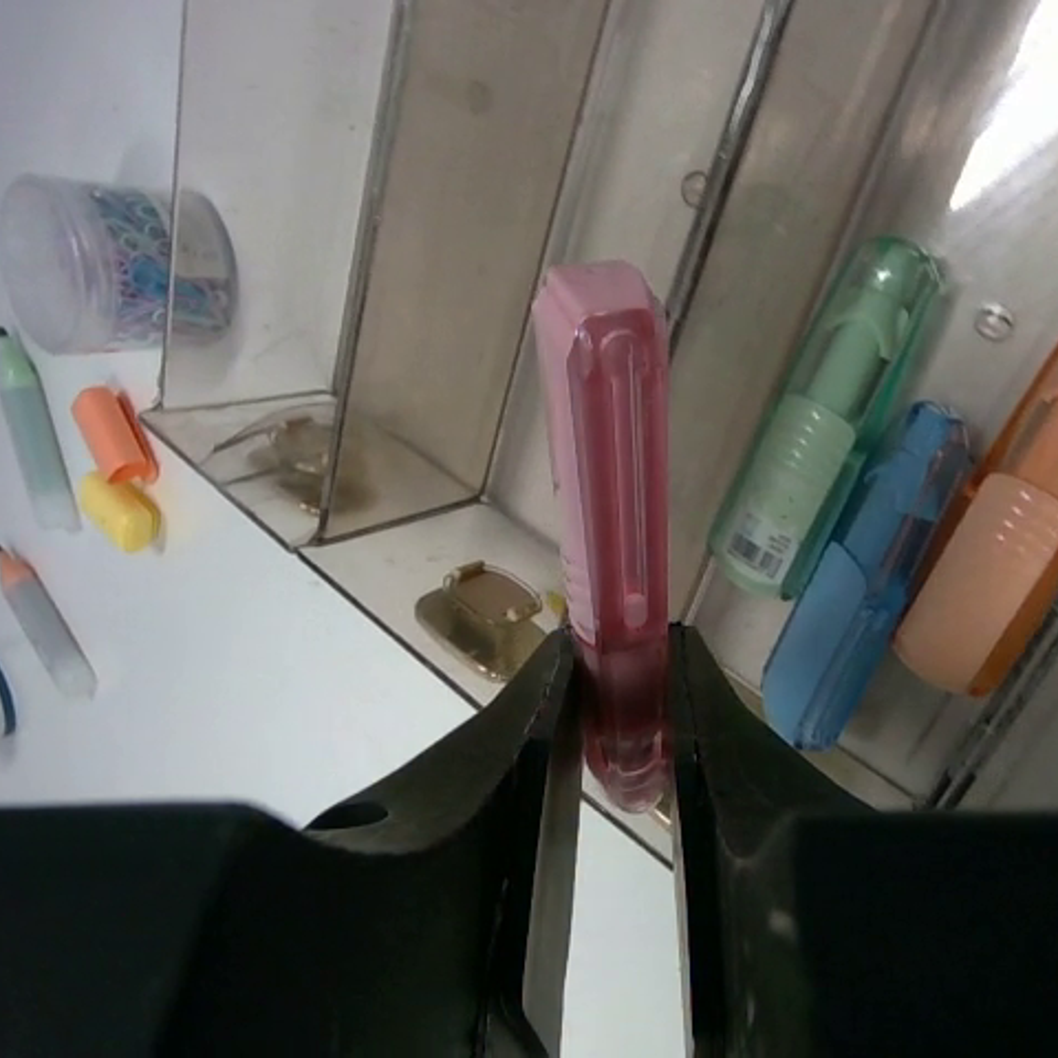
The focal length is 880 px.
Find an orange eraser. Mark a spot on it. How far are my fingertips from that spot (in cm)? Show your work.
Where the fingertips would meet: at (628, 648), depth ≈ 14.9 cm
Orange eraser: at (104, 413), depth ≈ 37.5 cm
Forward = object depth − fingertip depth = 37.5 − 14.9 = 22.6 cm
Right of the fingertips ≈ -23.6 cm
Down from the fingertips ≈ -7.2 cm
Distance = √(forward² + right² + down²) = √(22.6² + (-23.6)² + (-7.2)²) = 33.5 cm
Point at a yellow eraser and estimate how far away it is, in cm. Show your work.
Position in the image: (117, 508)
Opposite edges: (98, 528), (137, 489)
Apparent span = √((137 − 98)² + (528 − 489)²) = 55 px
Actual span ≈ 2.5 cm
Distance from the camera = focal length × actual span / apparent span = 880 × 2.5 / 55 = 40.0 cm
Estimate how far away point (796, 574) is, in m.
0.200
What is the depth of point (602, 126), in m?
0.218
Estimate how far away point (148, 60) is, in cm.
31.9
